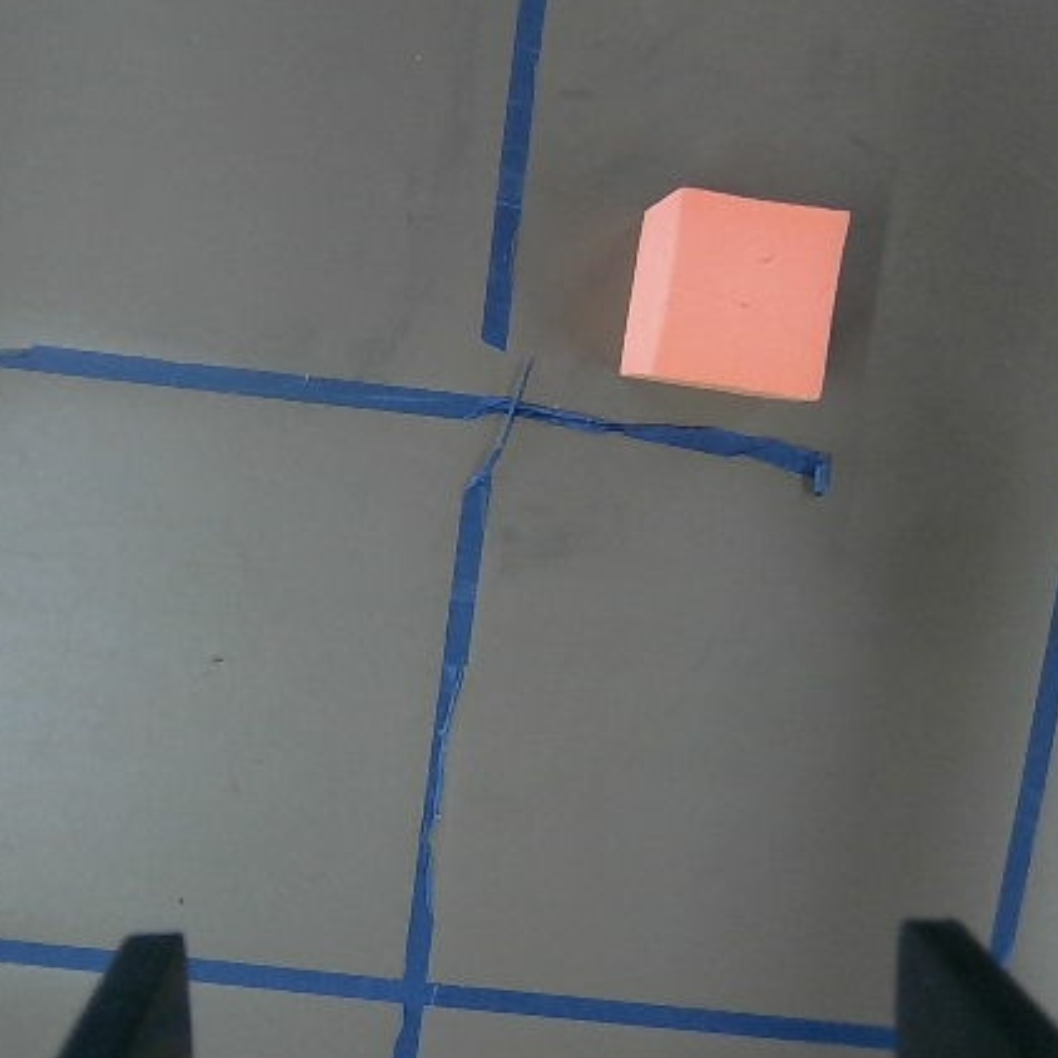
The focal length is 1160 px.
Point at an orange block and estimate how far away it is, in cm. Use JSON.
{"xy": [735, 274], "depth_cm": 38.6}
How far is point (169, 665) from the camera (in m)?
0.462
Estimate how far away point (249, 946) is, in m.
0.478
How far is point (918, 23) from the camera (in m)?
0.433
